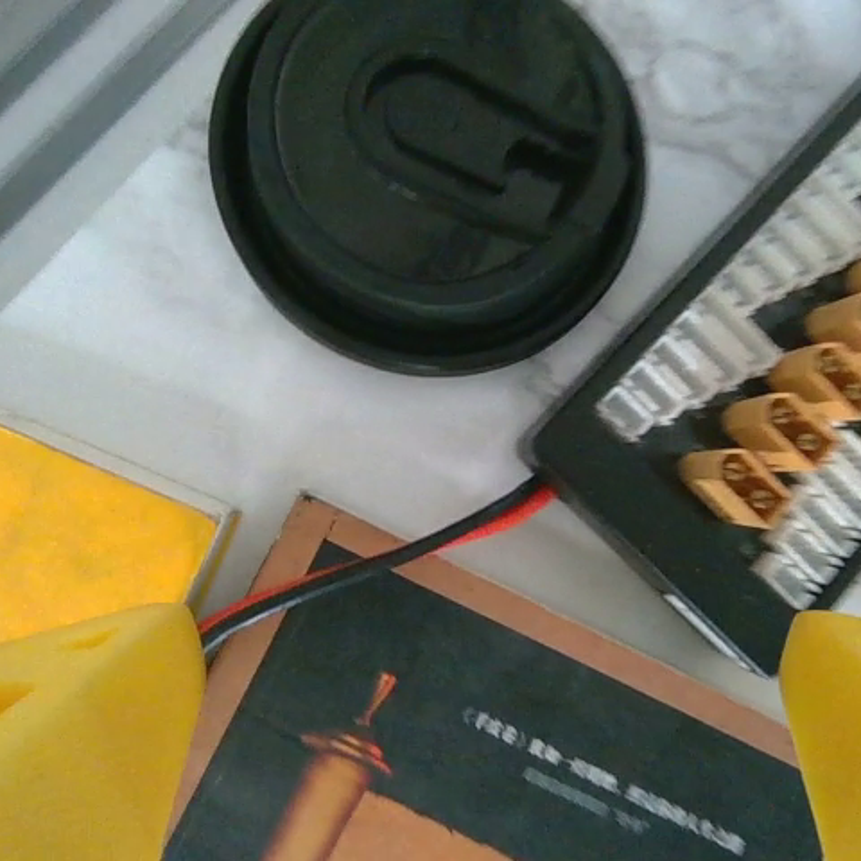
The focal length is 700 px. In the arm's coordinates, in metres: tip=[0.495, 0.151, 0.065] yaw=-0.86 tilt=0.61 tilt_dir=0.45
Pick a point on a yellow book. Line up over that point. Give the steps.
Yellow book: pixel (43, 533)
Going straight down, the gripper lands at: (458, 600)
Error right in the picture ≈ -0.072 m
Error up in the picture ≈ 0.012 m
Picture right, in the arm's axes = (cos(yaw), sin(yaw)) = (cos(-0.86), sin(-0.86)) = (0.652, -0.758)
Picture up, in the arm's axes = (-sin(yaw), cos(yaw)) = (0.758, 0.652)
Move = error right × picture right + error up × picture up = -0.072 × (0.652, -0.758) + 0.012 × (0.758, 0.652) = (-0.038, 0.062) m
Target = tip + move = (0.495, 0.151) + (-0.038, 0.062) = (0.457, 0.213) m
Length of the move = √((-0.038)² + 0.062²) = 0.073 m
Lined up before moving (within 0.02 m)? 0.073 ≥ 0.02, so no
